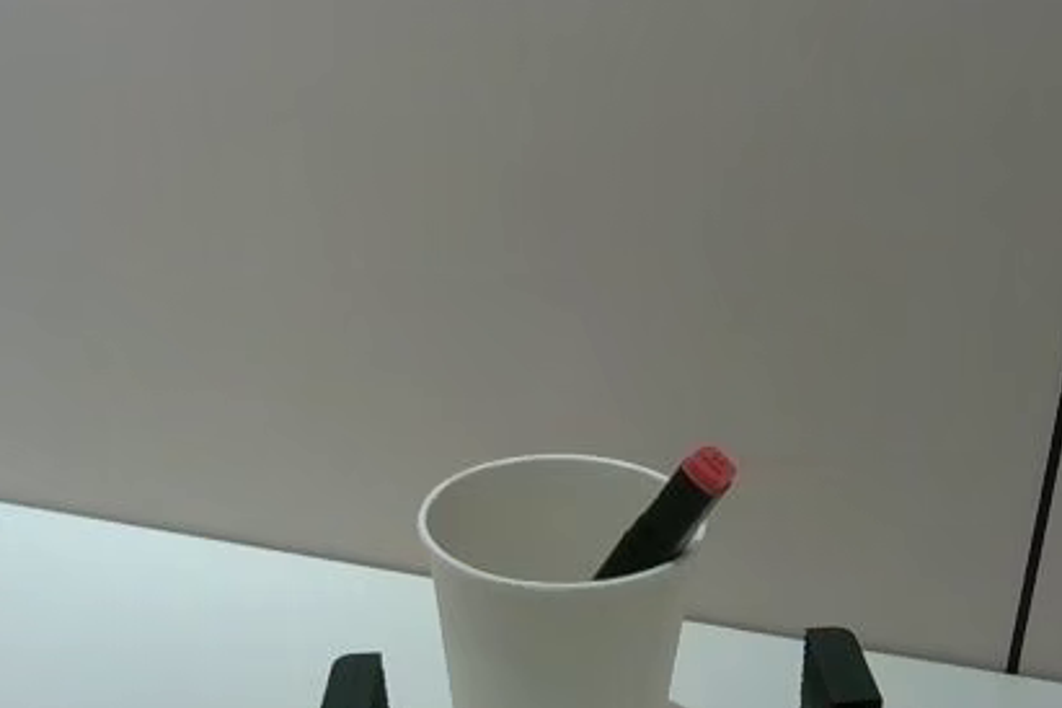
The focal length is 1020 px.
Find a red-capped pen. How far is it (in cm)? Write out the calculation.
Position in the image: (665, 512)
Edges: (627, 575), (722, 456)
Apparent size = √((722 − 627)² + (575 − 456)²) = 152 px
Physical size ≈ 4.3 cm
Distance = focal length × physical size ÷ apparent size = 1020 × 4.3 ÷ 152 = 28.9 cm
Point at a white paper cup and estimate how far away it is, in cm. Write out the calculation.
Position in the image: (554, 660)
Edges: (451, 677), (677, 635)
Apparent size = √((677 − 451)² + (677 − 635)²) = 230 px
Physical size ≈ 6.6 cm
Distance = focal length × physical size ÷ apparent size = 1020 × 6.6 ÷ 230 = 29.3 cm
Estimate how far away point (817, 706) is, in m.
0.156
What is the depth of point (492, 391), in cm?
43.8
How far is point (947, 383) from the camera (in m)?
0.377
